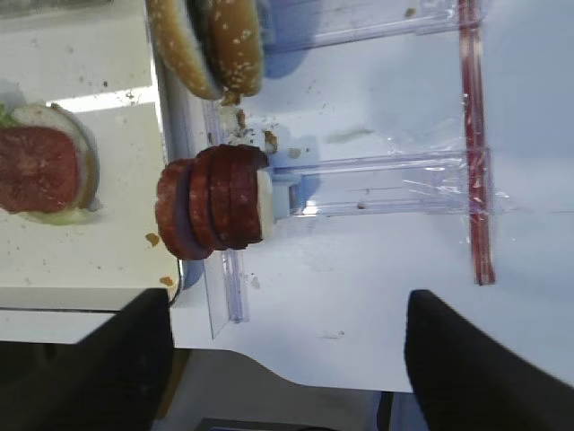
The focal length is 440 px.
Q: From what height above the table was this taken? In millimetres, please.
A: 282 millimeters
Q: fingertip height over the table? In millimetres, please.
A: 173 millimeters
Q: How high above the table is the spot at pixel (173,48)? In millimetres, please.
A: 84 millimeters
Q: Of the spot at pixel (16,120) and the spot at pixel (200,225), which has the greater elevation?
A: the spot at pixel (200,225)
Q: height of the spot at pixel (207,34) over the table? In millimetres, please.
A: 72 millimeters
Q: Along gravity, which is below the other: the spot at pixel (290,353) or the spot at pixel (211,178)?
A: the spot at pixel (290,353)
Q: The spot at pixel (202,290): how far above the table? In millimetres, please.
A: 0 millimeters
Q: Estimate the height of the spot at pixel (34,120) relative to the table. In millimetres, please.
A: 16 millimeters
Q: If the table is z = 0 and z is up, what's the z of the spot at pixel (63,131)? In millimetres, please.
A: 16 millimeters
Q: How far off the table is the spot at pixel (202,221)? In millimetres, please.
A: 61 millimeters
